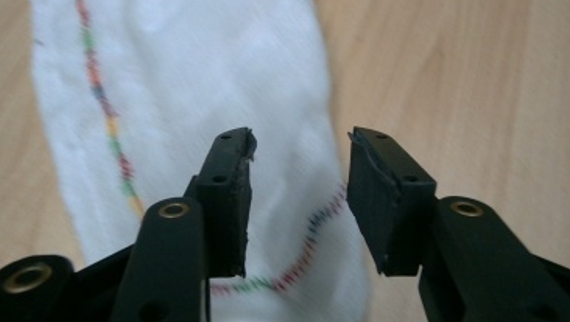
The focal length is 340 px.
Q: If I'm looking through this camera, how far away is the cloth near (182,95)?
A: The cloth near (182,95) sits about 15.4 cm away.
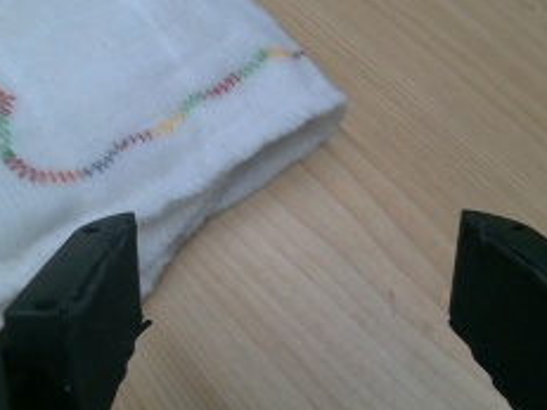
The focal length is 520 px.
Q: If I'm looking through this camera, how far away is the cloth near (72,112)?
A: The cloth near (72,112) sits about 15.8 cm away.
